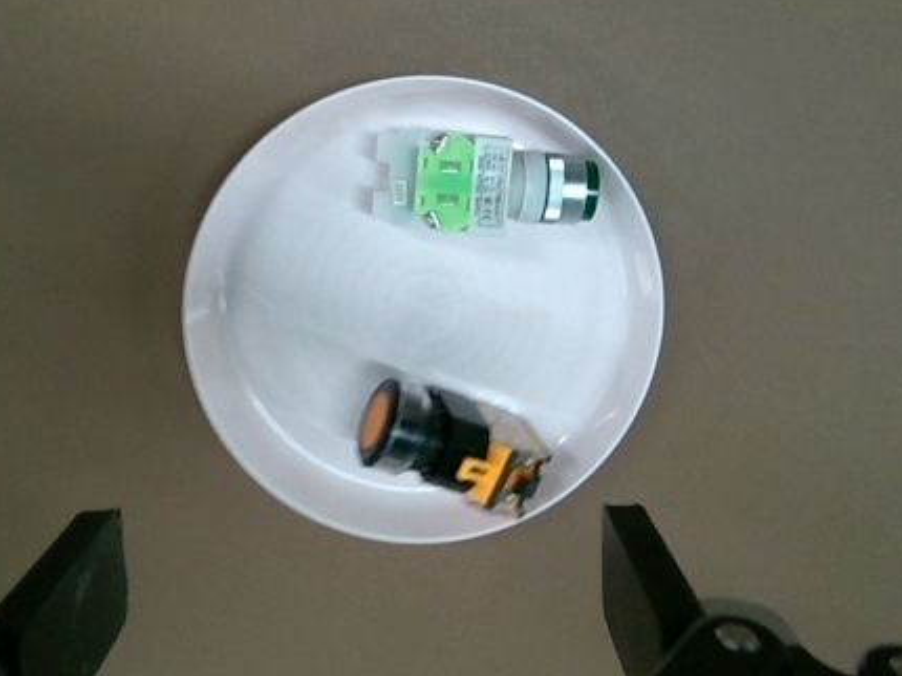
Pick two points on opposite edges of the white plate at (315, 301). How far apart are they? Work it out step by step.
True size ≈ 18.7 cm
Opposite edges: (183, 310), (661, 310)
Size in the image = 661 - 183 = 478 px
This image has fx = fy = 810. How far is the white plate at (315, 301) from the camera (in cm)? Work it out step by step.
Depth = focal length · true size / size in the image = 810 · 18.7 / 478 = 31.7 cm
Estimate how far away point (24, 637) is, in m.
0.11
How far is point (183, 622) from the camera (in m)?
0.34
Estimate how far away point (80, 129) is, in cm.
31.1
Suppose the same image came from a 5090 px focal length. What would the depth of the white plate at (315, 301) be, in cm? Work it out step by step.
Depth = focal length · true size / size in the image = 5090 · 18.7 / 478 = 199.1 cm
